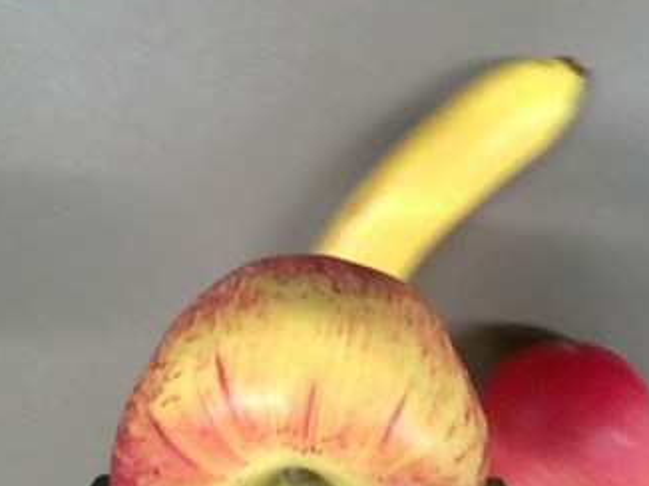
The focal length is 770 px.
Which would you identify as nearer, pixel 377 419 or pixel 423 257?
pixel 377 419

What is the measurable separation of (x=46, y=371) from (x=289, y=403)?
0.256 m

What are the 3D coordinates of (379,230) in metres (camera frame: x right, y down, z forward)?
(0.021, -0.005, 0.293)

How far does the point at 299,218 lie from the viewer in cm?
33.3

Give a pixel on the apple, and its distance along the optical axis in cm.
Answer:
(299,461), 12.8 cm

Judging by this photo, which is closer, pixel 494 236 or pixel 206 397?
pixel 206 397

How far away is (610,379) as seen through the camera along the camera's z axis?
287mm

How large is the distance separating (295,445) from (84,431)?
0.846ft

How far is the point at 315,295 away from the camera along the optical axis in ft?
0.446

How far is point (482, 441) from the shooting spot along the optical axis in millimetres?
139

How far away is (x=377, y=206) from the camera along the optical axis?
0.293 metres

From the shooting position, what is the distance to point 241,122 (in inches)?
12.82

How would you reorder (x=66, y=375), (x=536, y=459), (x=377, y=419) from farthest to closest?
(x=66, y=375) > (x=536, y=459) > (x=377, y=419)

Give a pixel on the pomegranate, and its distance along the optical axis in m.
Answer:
(574, 441), 0.278 m

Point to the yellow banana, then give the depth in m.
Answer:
(450, 160), 0.290 m

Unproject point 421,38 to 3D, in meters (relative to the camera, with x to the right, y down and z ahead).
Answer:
(0.040, -0.084, 0.317)

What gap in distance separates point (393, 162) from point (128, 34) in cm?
12.2

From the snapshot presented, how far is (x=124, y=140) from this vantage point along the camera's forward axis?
328 mm

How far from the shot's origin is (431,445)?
12.9cm
